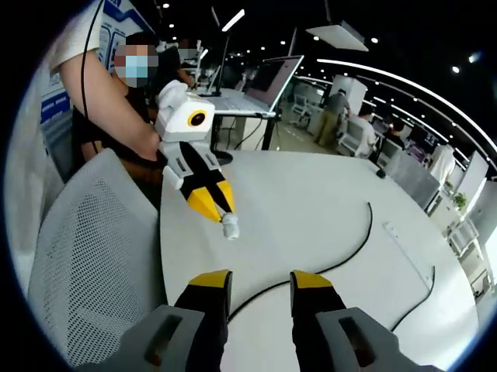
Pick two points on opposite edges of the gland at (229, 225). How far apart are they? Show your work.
Actual size ≈ 3.4 cm
Edge pixels: (228, 213), (232, 240)
Size in the image = √((232 - 228)² + (240 - 213)²) = 27 px
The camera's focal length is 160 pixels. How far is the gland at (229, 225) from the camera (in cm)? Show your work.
Depth = focal length × actual size / size in the image = 160 × 3.4 / 27 = 20.1 cm
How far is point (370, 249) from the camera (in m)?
0.313
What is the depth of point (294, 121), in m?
3.976
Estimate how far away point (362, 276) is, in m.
0.250
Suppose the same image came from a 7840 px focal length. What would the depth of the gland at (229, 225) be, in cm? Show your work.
Depth = focal length × actual size / size in the image = 7840 × 3.4 / 27 = 987.3 cm
